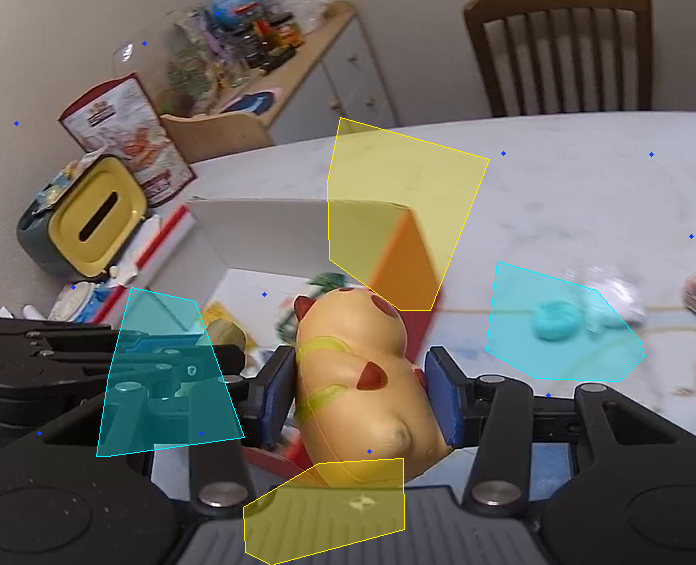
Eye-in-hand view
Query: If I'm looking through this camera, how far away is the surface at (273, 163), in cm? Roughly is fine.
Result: about 69 cm
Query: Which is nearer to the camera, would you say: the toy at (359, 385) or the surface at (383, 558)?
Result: the surface at (383, 558)
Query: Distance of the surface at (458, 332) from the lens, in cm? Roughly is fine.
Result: about 39 cm
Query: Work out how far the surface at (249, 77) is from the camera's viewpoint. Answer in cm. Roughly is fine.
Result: about 95 cm
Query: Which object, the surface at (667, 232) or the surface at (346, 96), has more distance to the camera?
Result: the surface at (346, 96)
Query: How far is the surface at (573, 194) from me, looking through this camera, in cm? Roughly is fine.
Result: about 44 cm
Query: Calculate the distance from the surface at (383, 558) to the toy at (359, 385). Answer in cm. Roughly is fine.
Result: about 7 cm
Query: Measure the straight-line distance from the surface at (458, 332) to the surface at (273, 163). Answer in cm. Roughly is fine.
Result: about 43 cm
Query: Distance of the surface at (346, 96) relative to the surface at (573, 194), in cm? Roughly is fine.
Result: about 72 cm
